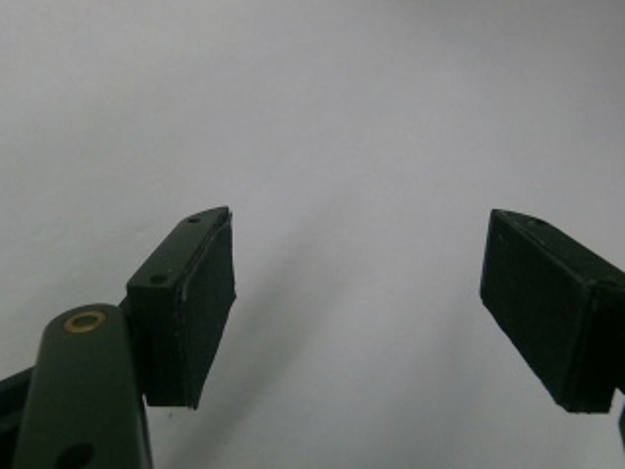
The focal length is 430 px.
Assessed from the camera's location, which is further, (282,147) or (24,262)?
(282,147)

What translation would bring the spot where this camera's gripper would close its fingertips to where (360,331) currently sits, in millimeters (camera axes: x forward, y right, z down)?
(36, 6, 32)

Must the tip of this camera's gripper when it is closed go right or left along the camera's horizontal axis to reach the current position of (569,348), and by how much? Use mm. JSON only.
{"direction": "right", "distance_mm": 34}

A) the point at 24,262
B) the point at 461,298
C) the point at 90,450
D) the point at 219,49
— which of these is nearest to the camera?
the point at 90,450

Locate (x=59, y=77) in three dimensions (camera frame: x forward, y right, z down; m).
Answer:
(0.161, -0.096, -0.060)

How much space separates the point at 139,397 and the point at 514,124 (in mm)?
199

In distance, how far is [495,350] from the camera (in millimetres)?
155

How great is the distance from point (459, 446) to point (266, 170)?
119 millimetres

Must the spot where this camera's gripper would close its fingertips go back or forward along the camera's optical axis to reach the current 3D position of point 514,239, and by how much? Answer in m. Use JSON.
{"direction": "back", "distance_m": 0.021}

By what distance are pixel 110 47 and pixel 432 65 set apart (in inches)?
5.62

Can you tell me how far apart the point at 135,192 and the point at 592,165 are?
0.665 ft

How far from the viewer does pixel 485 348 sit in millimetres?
154

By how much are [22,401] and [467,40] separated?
0.23 m

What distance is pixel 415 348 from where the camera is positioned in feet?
0.49

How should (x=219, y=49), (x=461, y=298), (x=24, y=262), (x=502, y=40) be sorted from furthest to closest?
(x=502, y=40) > (x=219, y=49) > (x=461, y=298) > (x=24, y=262)

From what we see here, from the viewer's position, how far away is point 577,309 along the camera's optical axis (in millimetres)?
71

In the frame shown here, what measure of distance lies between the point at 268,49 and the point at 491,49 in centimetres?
11.5

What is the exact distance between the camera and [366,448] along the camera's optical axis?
0.13 meters

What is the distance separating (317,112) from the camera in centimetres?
17.9

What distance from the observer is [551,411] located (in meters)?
0.15

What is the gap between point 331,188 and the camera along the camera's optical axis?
0.17 m

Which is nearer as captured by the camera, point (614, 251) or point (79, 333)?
point (79, 333)

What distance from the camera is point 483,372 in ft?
0.50

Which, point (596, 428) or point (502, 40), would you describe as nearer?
point (596, 428)

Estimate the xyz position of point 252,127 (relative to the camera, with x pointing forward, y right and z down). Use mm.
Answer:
(170, -24, -43)

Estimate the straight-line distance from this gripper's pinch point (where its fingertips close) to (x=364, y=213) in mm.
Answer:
56

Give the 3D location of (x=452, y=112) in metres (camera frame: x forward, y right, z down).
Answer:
(0.193, 0.064, -0.056)
